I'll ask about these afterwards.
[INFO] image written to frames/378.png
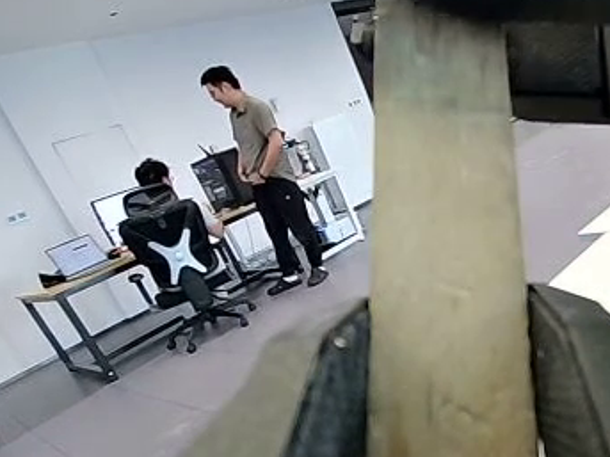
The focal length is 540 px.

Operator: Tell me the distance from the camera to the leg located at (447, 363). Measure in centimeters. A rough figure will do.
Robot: Approximately 8 centimetres
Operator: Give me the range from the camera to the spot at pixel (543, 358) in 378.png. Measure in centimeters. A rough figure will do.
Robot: Approximately 7 centimetres
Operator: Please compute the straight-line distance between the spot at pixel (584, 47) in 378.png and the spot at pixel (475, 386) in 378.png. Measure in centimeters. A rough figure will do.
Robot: Approximately 10 centimetres
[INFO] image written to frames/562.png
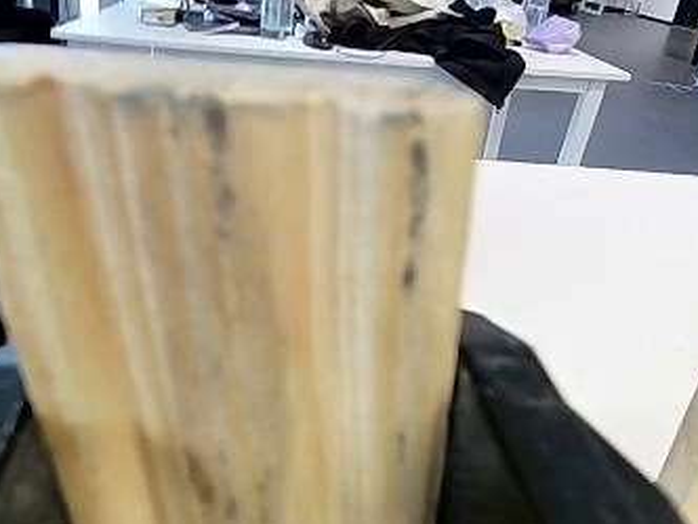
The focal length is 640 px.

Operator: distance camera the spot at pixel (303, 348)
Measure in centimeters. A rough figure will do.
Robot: Approximately 6 centimetres
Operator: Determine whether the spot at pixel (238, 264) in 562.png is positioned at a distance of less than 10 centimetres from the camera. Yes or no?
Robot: Yes
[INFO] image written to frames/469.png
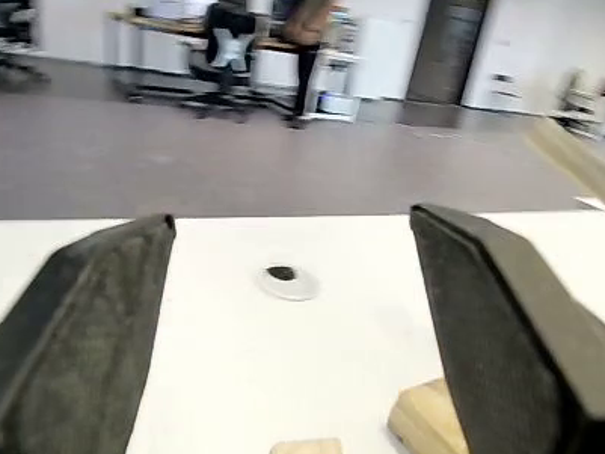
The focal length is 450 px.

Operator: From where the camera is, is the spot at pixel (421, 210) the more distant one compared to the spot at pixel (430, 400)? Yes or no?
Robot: No
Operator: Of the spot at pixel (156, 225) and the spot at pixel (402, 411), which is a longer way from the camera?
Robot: The spot at pixel (402, 411)
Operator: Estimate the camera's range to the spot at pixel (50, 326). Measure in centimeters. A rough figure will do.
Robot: Approximately 6 centimetres
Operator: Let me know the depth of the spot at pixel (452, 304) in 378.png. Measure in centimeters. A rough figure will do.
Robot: Approximately 9 centimetres
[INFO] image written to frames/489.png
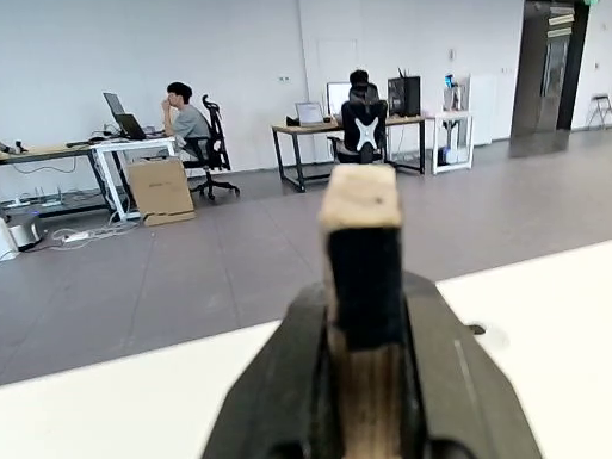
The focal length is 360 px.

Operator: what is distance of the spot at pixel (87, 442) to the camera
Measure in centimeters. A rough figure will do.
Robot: Approximately 34 centimetres
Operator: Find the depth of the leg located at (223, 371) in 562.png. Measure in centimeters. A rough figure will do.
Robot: Approximately 6 centimetres
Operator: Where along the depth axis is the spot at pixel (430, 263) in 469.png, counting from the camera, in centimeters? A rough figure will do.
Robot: Approximately 9 centimetres
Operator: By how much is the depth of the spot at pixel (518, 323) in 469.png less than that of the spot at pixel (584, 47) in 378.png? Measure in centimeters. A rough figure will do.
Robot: 7 centimetres
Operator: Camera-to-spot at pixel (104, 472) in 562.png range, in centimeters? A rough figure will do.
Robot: Approximately 7 centimetres
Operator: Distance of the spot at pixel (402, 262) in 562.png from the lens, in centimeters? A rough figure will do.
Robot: Approximately 6 centimetres
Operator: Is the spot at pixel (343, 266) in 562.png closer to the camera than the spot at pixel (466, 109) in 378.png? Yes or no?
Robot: Yes
